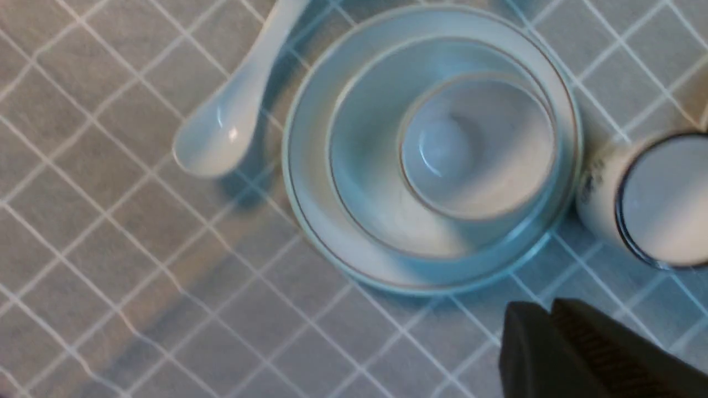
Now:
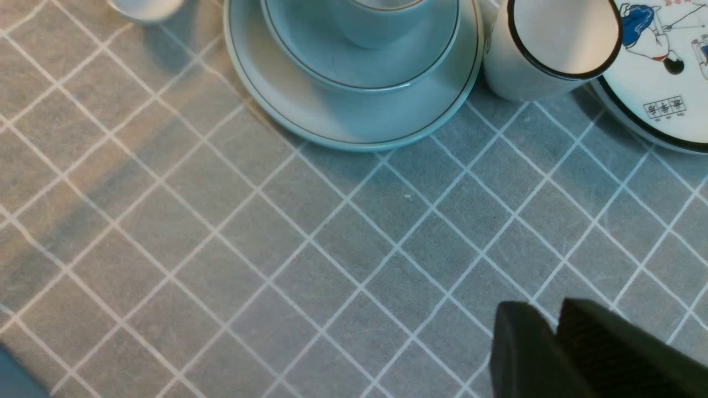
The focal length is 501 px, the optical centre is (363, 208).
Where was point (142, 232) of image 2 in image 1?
[200, 366]
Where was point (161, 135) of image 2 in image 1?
[214, 266]
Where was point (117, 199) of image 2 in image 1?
[174, 333]
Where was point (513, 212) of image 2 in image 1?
hidden
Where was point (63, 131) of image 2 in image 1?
[117, 264]
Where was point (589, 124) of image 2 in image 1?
hidden
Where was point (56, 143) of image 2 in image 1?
[110, 277]
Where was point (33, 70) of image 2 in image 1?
[79, 198]
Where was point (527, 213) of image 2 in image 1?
hidden
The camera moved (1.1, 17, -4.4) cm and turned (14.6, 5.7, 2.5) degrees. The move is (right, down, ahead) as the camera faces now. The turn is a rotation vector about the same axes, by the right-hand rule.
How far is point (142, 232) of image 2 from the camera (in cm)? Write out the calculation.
Match in image 1: (200, 366)
Lens distortion: small
With the camera's turn undone = (200, 366) rotated by (-14.6, -5.7, -2.5) degrees = (128, 543)
Parallax in y = 543 - 232 = 311 px
Pixels from centre = 543 - 208 = 335 px
Depth = (focal length · move down - pixels from centre · move ahead) / parallax = (501 · 17 - 335 · (-4.4)) / 311 = (8517 - (-1474)) / 311 = 9991 / 311 = 32.1 cm
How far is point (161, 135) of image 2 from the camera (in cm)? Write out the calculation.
Match in image 1: (214, 266)
Lens distortion: small
With the camera's turn undone = (214, 266) rotated by (-14.6, -5.7, -2.5) degrees = (151, 416)
Parallax in y = 416 - 135 = 281 px
Pixels from centre = 416 - 208 = 208 px
Depth = (focal length · move down - pixels from centre · move ahead) / parallax = (501 · 17 - 208 · (-4.4)) / 281 = (8517 - (-915.2)) / 281 = 9432.2 / 281 = 33.6 cm
